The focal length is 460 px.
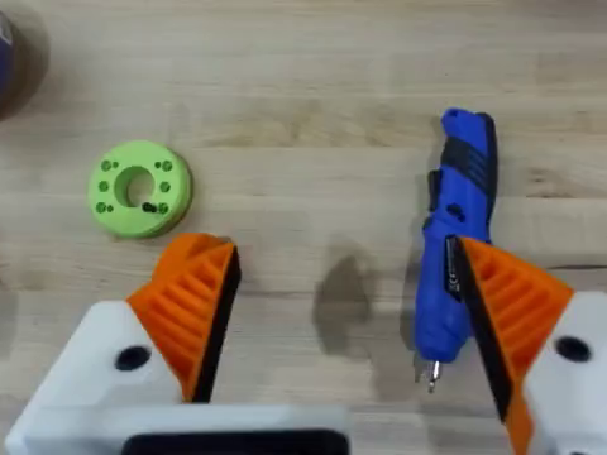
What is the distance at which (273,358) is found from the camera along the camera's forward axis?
0.40 meters

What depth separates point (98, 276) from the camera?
0.44 metres

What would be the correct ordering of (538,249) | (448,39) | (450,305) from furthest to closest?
(448,39) > (538,249) > (450,305)

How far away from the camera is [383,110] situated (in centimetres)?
41.4

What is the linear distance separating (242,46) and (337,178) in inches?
6.34

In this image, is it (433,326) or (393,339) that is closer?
(433,326)

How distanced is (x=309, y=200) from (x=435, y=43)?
0.610 feet

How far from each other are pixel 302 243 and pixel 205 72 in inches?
7.52

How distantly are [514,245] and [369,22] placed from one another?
0.800 feet

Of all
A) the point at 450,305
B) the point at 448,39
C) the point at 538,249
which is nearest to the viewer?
the point at 450,305

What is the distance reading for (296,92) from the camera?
0.43 meters

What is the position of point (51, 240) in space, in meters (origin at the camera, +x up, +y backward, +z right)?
(-0.012, -0.450, -0.234)

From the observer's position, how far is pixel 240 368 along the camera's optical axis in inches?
15.87

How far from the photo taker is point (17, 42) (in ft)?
1.52

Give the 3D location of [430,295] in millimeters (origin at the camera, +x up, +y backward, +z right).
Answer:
(-51, -344, 96)

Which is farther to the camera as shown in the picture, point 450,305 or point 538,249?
point 538,249

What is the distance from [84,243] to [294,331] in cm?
21.2

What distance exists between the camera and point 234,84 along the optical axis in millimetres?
442

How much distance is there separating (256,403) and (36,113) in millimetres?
350

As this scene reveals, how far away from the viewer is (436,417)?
370 millimetres

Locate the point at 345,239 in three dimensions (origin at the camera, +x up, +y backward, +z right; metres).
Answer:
(-0.010, -0.404, 0.037)

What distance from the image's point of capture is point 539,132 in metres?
0.39
